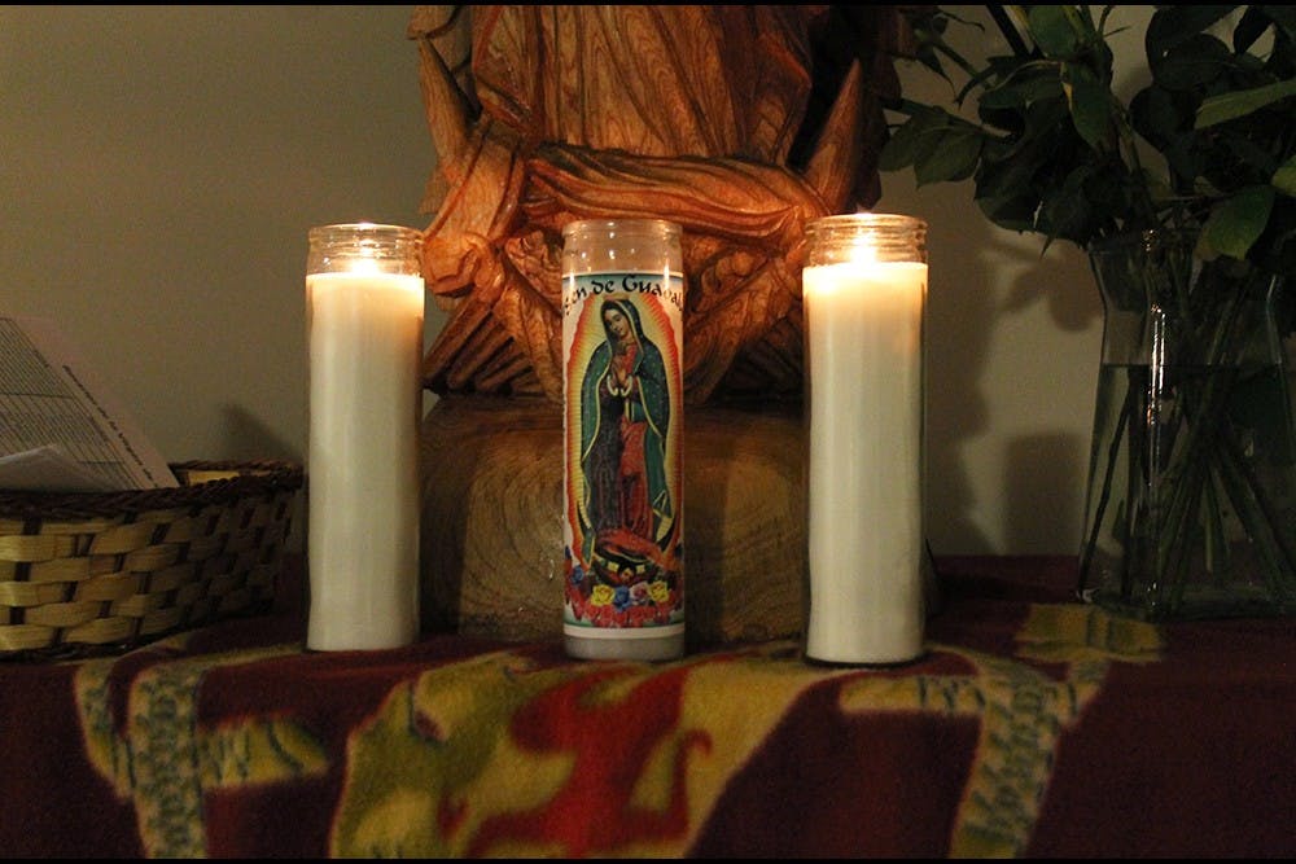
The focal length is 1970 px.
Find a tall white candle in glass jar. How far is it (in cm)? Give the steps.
Location: (865, 439)
Edges: (865, 214), (865, 661)
Size in pixels = 661 - 214 = 447 px
Physical size ≈ 20.9 cm
Distance from the camera = focal length · physical size / size in pixels = 1970 · 20.9 / 447 = 92.1 cm
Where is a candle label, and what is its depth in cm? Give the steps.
Location: (622, 452)
Edges: (622, 273), (627, 634)
Size in pixels = √((627 - 622)² + (634 - 273)²) = 361 px
Physical size ≈ 17.1 cm
Distance from the camera = focal length · physical size / size in pixels = 1970 · 17.1 / 361 = 93.3 cm
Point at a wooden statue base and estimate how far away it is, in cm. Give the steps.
Location: (528, 504)
Edges: (424, 514), (802, 527)
Size in pixels = √((802 - 424)² + (527 - 514)²) = 378 px
Physical size ≈ 19.3 cm
Distance from the camera = focal length · physical size / size in pixels = 1970 · 19.3 / 378 = 100.6 cm
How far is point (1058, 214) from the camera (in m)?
1.066
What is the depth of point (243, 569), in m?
1.047
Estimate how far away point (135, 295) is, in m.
1.357
